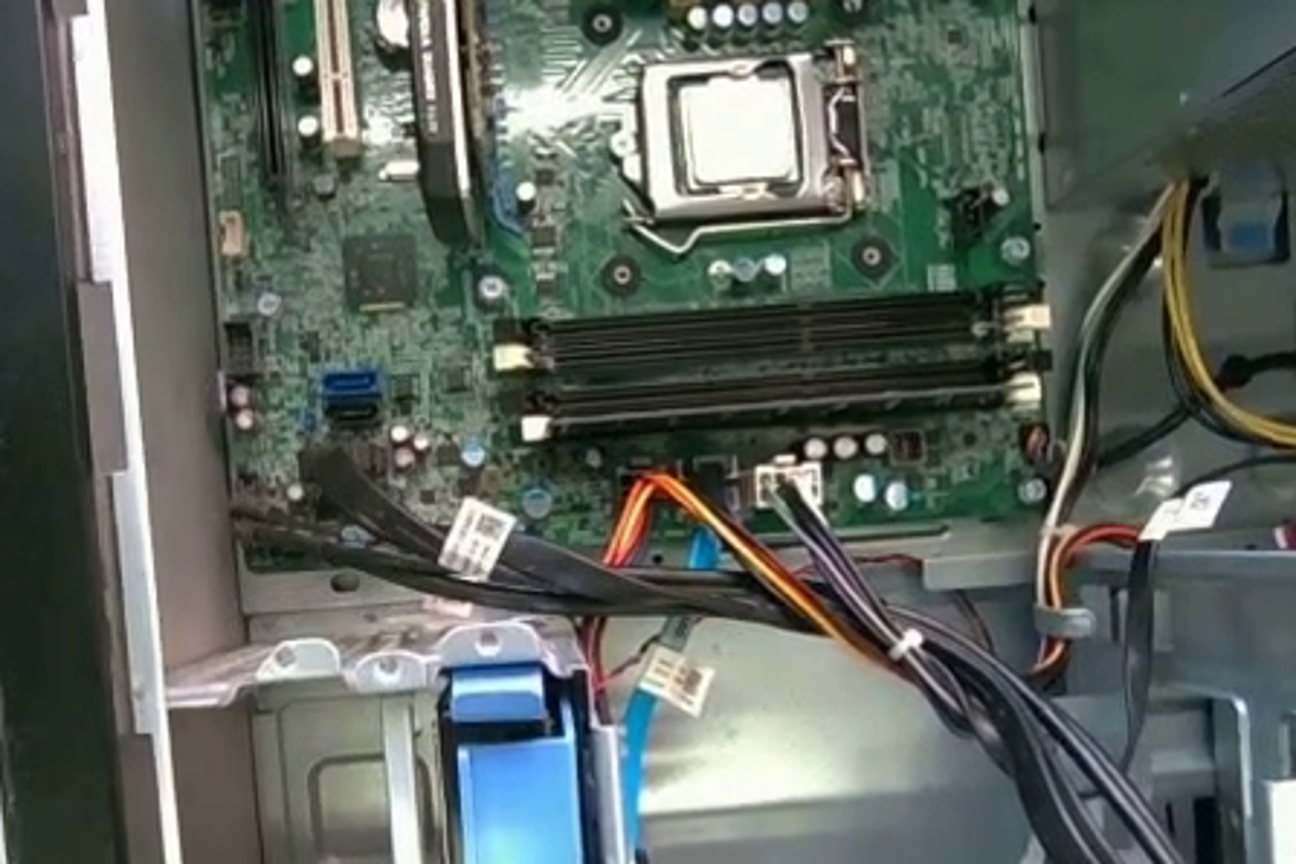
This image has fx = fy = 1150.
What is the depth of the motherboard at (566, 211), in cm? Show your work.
True size ≈ 24.4 cm
Endpoints: (213, 211), (1030, 211)
Size in the image = 1030 - 213 = 817 px
Distance = focal length * true size / size in the image = 1150 * 24.4 / 817 = 34.3 cm
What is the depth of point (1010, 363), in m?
0.330
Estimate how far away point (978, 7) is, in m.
0.341
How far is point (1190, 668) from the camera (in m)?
0.280
